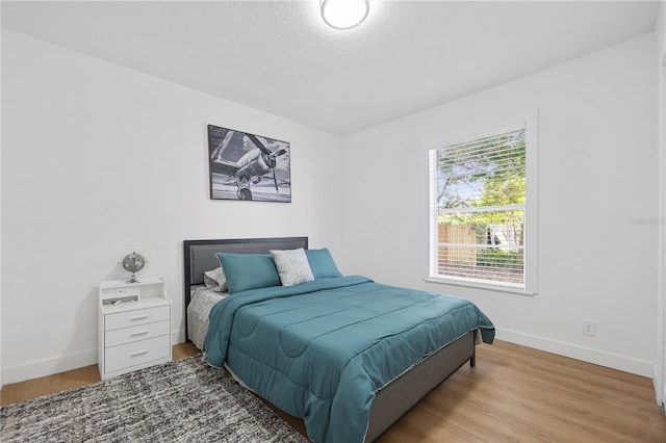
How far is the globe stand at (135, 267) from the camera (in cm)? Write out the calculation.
Edges: (133, 251), (133, 283)
Real span ≈ 27.8 cm
Span in pixels = 283 - 251 = 32 px
Focal length ≈ 310 px
Depth = focal length · real span / span in pixels = 310 · 27.8 / 32 = 269.3 cm
